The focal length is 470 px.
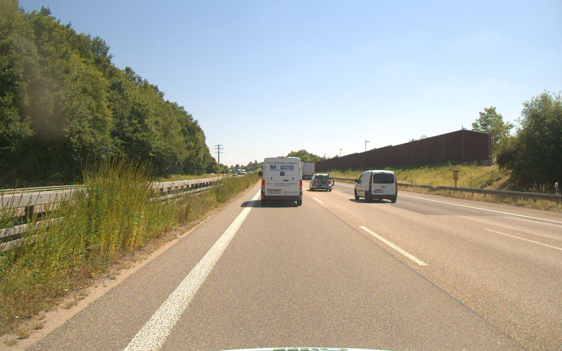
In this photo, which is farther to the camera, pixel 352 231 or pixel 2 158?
pixel 2 158

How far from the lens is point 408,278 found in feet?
23.5

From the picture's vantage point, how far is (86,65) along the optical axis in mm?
64382

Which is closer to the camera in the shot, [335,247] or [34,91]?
[335,247]

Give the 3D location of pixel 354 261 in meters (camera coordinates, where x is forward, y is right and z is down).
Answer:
(8.39, 1.23, 1.51)

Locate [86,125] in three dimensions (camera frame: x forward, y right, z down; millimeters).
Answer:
(54695, -23042, -5220)

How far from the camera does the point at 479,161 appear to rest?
49345mm

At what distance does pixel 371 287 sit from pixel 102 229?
511 cm

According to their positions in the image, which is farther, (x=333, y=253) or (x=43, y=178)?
(x=43, y=178)

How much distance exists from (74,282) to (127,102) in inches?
2852

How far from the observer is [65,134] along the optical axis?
50.2m

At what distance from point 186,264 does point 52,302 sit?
2.65 m

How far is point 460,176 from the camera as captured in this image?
4598 centimetres

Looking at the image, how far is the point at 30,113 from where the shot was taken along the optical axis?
4603 cm

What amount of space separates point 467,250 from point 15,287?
824cm

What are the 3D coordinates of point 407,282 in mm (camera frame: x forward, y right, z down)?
(6894, 1772, 1522)

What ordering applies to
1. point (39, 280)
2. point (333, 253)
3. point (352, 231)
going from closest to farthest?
point (39, 280), point (333, 253), point (352, 231)

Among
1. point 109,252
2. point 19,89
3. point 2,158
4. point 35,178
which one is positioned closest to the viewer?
point 109,252

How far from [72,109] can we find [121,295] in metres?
48.1

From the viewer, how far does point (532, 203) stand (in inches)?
973

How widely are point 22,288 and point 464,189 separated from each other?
3282 cm

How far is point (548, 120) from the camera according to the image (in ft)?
93.7

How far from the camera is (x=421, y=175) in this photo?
57.8 m
